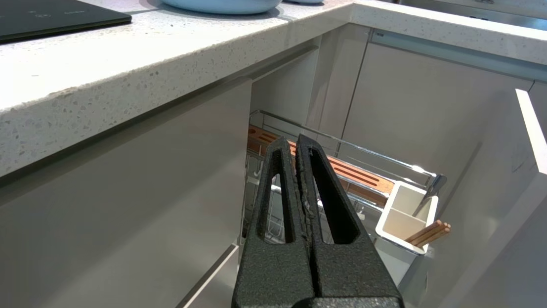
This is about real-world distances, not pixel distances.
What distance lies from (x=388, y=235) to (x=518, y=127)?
23.5 centimetres

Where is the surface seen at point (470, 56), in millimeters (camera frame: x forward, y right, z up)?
(616, 367, 183)

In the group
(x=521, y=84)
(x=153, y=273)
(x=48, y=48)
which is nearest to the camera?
(x=48, y=48)

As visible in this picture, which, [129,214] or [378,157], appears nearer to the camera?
[129,214]

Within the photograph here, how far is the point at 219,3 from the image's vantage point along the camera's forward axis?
1.329 feet

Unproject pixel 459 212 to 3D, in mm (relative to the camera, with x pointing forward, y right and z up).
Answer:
(602, 340, -107)

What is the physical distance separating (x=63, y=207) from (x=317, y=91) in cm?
59.0

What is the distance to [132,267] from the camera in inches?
14.68

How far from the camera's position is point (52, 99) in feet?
0.661

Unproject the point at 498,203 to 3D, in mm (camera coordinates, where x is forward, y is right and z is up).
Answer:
(416, 285, -63)

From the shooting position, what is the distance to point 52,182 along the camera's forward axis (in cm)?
24.6

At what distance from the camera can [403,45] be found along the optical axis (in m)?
0.659

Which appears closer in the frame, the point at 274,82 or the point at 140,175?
the point at 140,175

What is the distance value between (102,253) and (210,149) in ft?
0.583

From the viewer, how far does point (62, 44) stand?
26.8cm

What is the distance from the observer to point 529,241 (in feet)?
2.387

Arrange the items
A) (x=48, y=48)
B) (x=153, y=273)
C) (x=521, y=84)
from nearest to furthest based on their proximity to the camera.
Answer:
(x=48, y=48), (x=153, y=273), (x=521, y=84)

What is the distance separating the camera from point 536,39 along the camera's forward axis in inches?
21.52

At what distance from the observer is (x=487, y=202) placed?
0.463 m

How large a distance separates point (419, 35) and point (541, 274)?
23.93 inches

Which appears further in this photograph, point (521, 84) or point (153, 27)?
point (521, 84)

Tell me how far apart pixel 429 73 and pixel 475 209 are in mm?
294

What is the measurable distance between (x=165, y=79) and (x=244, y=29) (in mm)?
141
